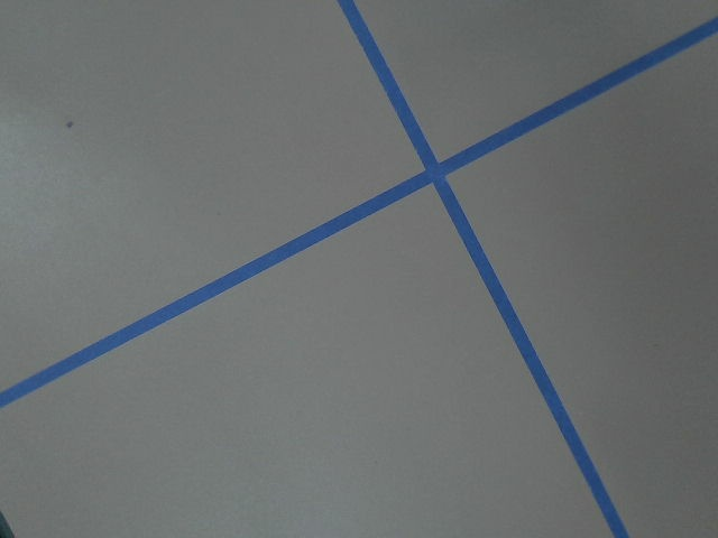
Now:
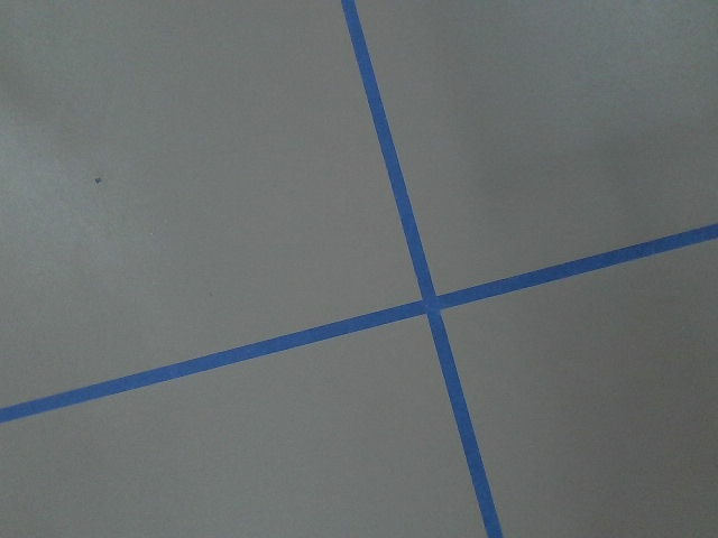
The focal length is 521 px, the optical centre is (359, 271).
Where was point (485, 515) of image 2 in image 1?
[523, 352]
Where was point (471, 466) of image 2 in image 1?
[503, 313]
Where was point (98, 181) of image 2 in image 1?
[69, 125]
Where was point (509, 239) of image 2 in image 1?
[497, 90]
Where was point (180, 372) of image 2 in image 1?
[210, 294]
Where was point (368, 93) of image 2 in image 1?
out of view
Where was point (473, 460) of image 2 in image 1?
[504, 306]
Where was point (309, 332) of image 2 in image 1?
[324, 226]
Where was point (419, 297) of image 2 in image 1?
[422, 168]
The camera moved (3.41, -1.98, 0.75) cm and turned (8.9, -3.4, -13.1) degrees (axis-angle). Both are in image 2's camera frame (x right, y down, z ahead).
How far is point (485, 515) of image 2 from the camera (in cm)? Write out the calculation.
Same point in image 1: (523, 352)
Lens distortion: small
With the camera's turn undone = (523, 352) rotated by (-8.9, 3.4, 13.1) degrees = (532, 481)
Disparity in x = 532 - 485 = 47 px
Pixels from centre = 532 - 359 = 173 px
Depth = (focal length * move right - pixels from centre * move ahead) / disparity = (521 * 3.41 - 173 * 0.75) / 47 = (1776.61 - 129.75) / 47 = 1646.86 / 47 = 35.0 cm
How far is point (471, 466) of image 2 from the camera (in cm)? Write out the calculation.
Same point in image 1: (503, 313)
Lens distortion: small
With the camera's turn undone = (503, 313) rotated by (-8.9, 3.4, 13.1) degrees = (518, 434)
Disparity in x = 518 - 471 = 47 px
Pixels from centre = 518 - 359 = 159 px
Depth = (focal length * move right - pixels from centre * move ahead) / disparity = (521 * 3.41 - 159 * 0.75) / 47 = (1776.61 - 119.25) / 47 = 1657.36 / 47 = 35.3 cm
